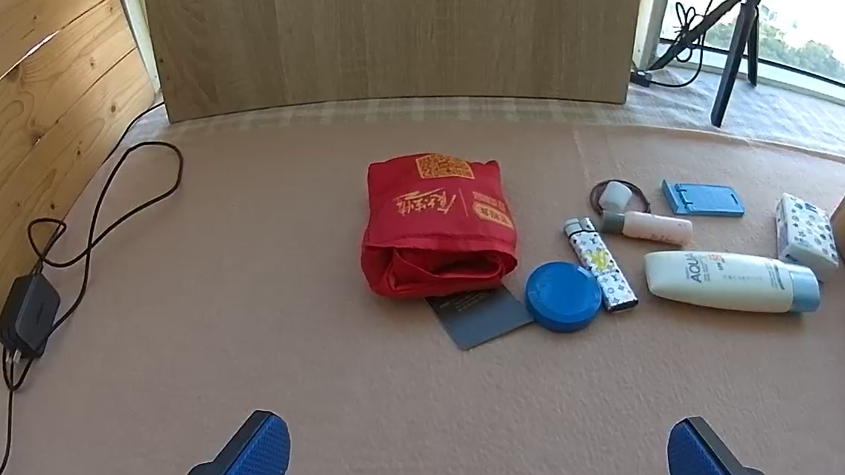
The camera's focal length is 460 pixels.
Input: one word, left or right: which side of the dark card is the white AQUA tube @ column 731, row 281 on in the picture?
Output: right
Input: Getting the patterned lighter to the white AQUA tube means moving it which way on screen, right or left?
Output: right
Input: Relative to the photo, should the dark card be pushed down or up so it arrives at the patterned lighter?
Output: up
